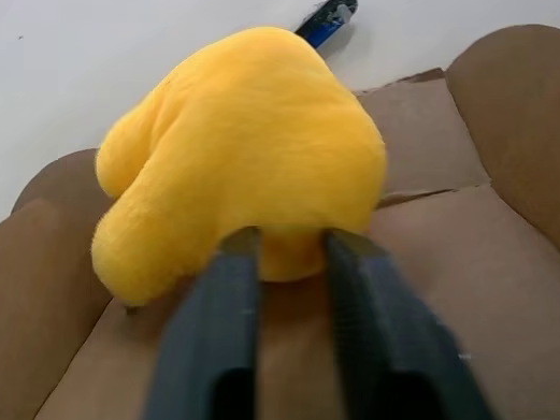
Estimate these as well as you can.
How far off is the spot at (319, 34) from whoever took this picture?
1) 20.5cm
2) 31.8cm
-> 1
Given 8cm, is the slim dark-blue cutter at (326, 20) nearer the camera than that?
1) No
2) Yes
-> 1
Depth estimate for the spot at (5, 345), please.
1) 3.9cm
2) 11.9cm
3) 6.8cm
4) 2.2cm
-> 2
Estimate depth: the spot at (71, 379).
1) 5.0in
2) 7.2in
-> 1
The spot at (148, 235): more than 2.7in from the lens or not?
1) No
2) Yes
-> 2
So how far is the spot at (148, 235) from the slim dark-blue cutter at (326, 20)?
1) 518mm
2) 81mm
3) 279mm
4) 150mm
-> 4
